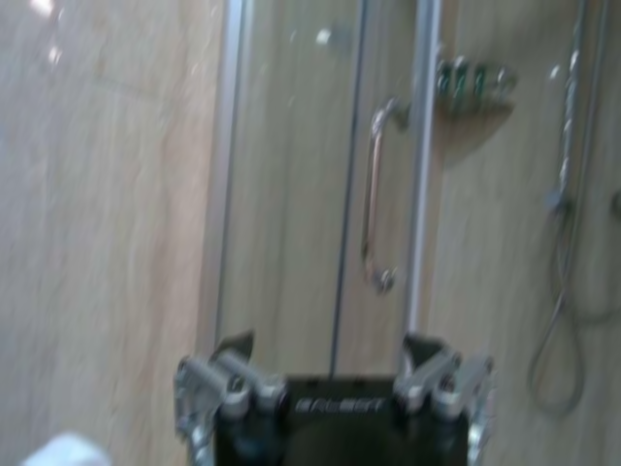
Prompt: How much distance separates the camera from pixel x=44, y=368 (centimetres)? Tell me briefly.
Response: Close to 51.8cm.

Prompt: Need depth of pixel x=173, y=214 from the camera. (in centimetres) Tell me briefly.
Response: It's 61.6cm away.

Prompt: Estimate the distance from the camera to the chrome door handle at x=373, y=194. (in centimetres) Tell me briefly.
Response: Maybe 32.6cm.

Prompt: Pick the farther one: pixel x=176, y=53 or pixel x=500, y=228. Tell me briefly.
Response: Pixel x=500, y=228 is further away.

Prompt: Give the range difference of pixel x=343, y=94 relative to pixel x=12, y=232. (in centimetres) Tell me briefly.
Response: I'd say -8.7cm.

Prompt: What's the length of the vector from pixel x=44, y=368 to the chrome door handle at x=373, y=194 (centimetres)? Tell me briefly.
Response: Around 57.6cm.

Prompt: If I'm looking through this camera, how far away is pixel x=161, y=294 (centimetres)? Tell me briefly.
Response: It's about 61.4cm away.

